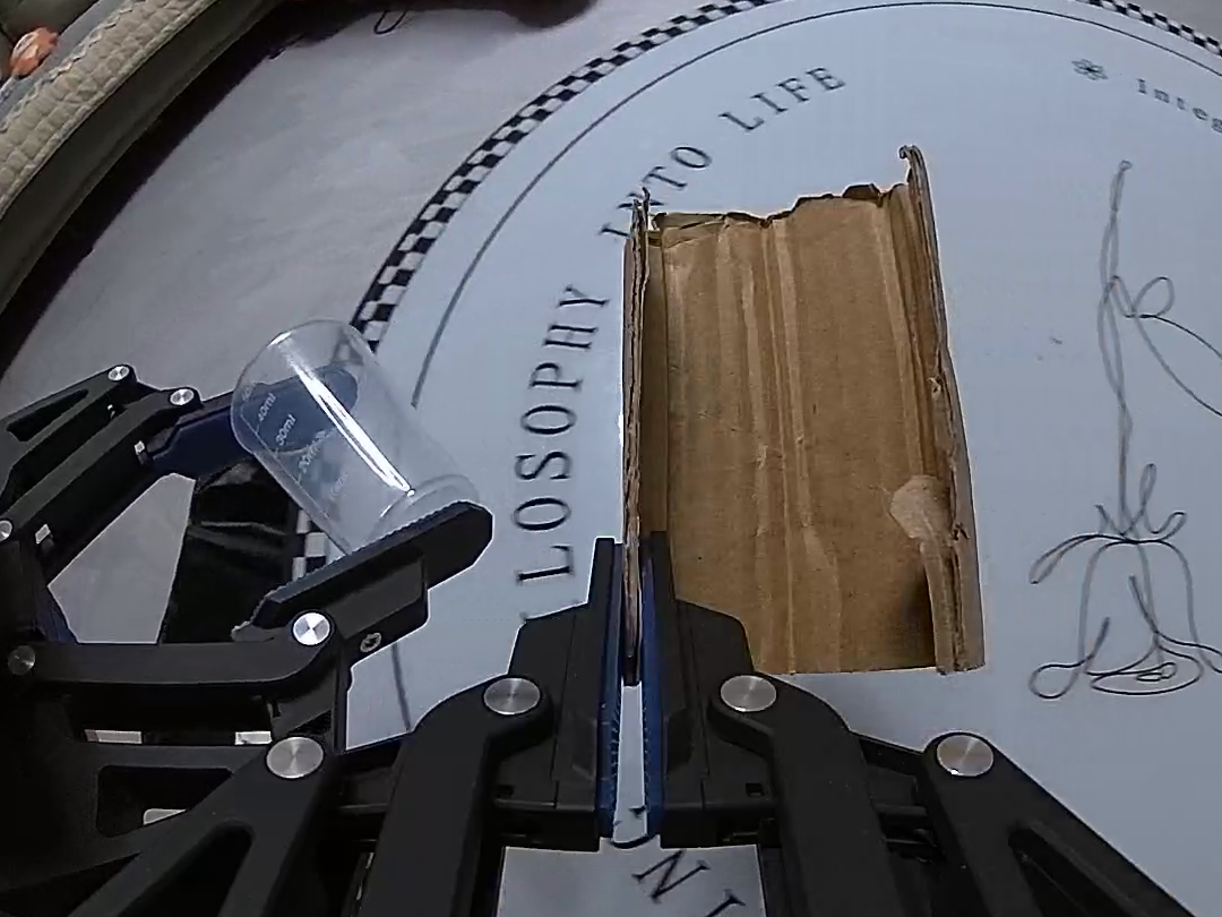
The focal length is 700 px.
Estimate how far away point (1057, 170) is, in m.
0.32
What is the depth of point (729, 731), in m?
0.07
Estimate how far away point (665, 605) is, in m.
0.10
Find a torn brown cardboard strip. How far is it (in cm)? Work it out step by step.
Location: (803, 439)
Endpoints: (639, 460), (958, 414)
Span in pixels = √((958 - 639)² + (460 - 414)²) = 322 px
Actual span ≈ 5.9 cm
Depth = focal length × actual span / span in pixels = 700 × 5.9 / 322 = 12.8 cm
